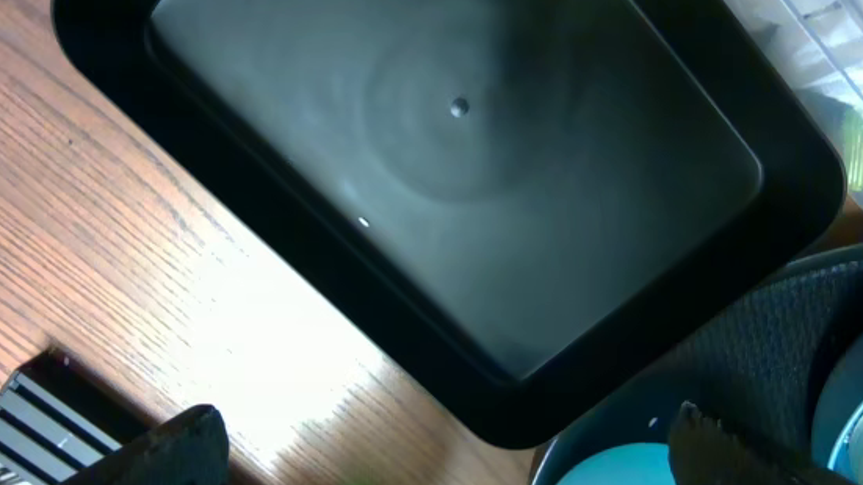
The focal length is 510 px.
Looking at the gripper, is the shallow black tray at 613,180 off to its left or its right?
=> Right.
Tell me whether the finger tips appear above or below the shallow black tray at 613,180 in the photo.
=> Below.
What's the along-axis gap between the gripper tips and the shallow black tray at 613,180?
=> 15.6 centimeters.
